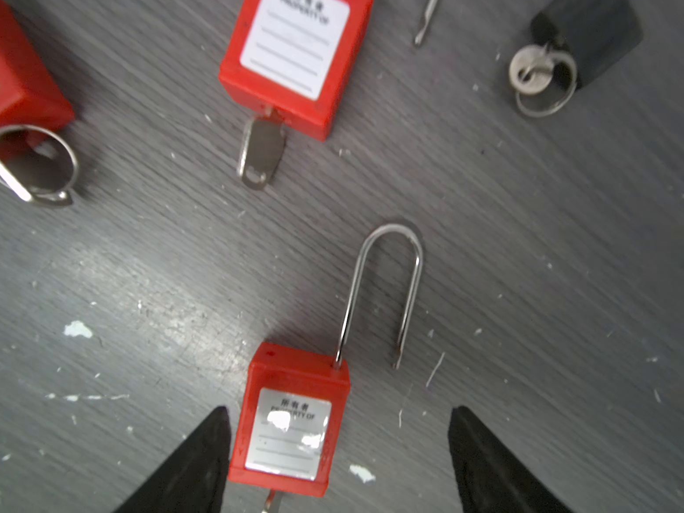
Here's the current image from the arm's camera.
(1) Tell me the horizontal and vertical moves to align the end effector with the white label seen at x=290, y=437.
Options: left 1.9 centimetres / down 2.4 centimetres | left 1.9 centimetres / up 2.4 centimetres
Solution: left 1.9 centimetres / down 2.4 centimetres
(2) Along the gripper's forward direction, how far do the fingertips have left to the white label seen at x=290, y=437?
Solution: 1.1 centimetres
